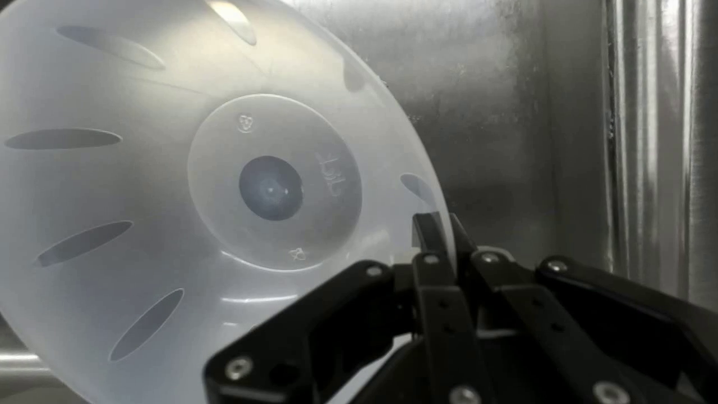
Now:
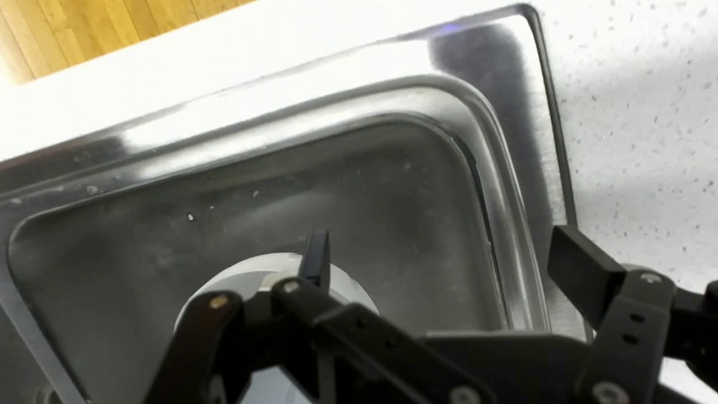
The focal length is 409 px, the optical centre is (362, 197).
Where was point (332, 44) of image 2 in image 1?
out of view
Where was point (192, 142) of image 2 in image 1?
out of view
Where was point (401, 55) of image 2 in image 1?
out of view
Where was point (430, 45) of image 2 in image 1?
out of view
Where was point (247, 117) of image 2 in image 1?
out of view
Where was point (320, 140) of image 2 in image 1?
out of view
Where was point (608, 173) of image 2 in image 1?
out of view
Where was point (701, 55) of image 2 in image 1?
out of view
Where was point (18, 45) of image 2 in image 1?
out of view
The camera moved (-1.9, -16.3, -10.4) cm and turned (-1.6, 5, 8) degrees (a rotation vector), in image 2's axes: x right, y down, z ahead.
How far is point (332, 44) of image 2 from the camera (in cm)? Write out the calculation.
Same point in image 1: out of view, so can't triangulate
Depth ≈ 23.1 cm
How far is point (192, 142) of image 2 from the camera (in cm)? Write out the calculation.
Same point in image 1: out of view, so can't triangulate
Depth ≈ 25.9 cm
